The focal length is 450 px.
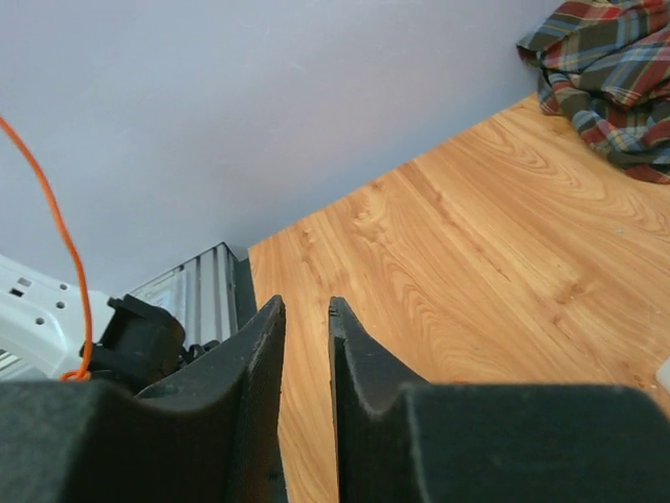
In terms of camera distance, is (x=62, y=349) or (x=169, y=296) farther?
(x=169, y=296)

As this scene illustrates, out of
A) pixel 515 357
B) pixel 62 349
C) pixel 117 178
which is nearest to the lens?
pixel 62 349

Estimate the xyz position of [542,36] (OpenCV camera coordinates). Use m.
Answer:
(0.280, -0.290, 0.606)

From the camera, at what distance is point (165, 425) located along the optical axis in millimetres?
44

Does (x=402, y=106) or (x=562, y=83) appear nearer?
(x=562, y=83)

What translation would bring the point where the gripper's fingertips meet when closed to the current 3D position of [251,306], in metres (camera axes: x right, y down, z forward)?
(-0.098, 0.051, 0.424)

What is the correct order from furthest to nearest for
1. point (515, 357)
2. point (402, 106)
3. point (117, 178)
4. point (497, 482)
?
1. point (402, 106)
2. point (117, 178)
3. point (515, 357)
4. point (497, 482)

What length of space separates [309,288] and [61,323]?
266mm

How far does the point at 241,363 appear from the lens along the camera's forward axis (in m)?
0.089

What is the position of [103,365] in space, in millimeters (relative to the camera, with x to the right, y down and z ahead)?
(-172, 84, 329)

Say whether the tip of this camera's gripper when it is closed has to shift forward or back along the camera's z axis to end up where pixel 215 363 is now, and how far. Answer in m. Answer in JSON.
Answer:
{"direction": "back", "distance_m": 0.059}

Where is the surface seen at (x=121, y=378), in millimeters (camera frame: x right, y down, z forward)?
(-162, 96, 337)

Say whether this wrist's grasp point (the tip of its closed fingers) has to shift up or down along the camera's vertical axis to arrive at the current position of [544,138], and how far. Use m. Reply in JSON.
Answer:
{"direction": "up", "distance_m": 0.155}

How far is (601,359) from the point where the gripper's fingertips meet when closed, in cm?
28.0

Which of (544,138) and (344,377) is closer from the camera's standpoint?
(344,377)

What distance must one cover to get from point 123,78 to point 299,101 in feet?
0.727

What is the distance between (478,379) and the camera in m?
0.361

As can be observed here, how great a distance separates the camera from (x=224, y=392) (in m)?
0.070

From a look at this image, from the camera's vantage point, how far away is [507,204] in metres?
0.492

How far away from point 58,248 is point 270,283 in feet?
1.083

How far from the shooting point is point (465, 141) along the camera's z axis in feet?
2.024

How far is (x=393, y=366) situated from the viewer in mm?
89

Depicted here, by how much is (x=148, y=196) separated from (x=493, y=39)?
53.1cm

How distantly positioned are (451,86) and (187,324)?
0.493 meters

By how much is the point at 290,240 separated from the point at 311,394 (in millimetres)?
257

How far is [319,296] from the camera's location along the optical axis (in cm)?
51.4

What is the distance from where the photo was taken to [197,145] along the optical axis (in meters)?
0.606
